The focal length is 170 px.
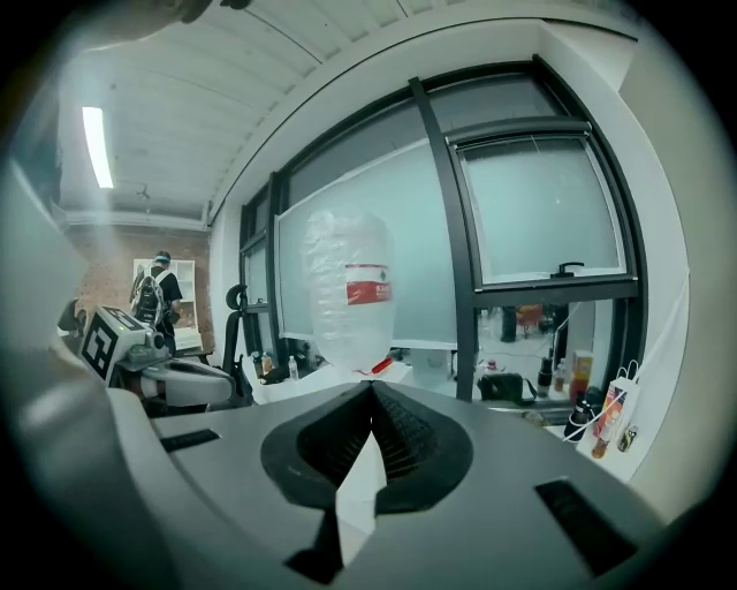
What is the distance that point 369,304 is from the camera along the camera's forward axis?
0.44 m

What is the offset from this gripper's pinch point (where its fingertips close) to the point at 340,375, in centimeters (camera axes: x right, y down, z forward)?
(-8.7, 18.8, 38.6)

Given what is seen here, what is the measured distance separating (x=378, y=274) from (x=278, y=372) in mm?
1559

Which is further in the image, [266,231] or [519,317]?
[266,231]

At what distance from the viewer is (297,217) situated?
1462 millimetres

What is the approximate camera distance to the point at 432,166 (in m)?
0.83

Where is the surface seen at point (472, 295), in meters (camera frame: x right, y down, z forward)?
(0.454, 0.002, 0.715)

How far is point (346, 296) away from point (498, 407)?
1074mm

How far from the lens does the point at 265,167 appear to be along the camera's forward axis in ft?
4.96

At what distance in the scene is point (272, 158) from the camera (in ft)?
4.61

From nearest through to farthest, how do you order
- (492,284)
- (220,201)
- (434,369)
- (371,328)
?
(371,328), (492,284), (434,369), (220,201)

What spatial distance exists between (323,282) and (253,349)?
240.2cm

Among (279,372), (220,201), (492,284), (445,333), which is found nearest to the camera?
(492,284)

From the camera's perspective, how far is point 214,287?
212.0 centimetres

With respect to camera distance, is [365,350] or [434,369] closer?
[365,350]

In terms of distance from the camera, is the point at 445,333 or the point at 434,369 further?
the point at 434,369

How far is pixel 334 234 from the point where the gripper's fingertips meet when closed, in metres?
0.38

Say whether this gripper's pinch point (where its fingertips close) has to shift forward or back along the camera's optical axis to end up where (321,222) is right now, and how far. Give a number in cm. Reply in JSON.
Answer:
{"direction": "forward", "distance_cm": 30.8}

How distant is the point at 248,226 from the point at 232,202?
449 mm

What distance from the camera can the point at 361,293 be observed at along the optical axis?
431mm

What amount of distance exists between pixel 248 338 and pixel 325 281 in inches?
93.27

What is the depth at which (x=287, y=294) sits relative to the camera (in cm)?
157.9

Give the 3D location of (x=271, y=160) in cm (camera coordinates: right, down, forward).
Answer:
(-107.6, -144.3, 143.3)

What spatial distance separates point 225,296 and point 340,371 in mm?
2343

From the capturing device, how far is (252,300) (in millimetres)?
2002

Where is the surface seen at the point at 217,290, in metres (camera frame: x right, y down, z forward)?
(-2.241, -0.060, 2.032)

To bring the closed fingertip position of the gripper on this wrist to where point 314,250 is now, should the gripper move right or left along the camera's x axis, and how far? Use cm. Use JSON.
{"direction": "left", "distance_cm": 14.1}
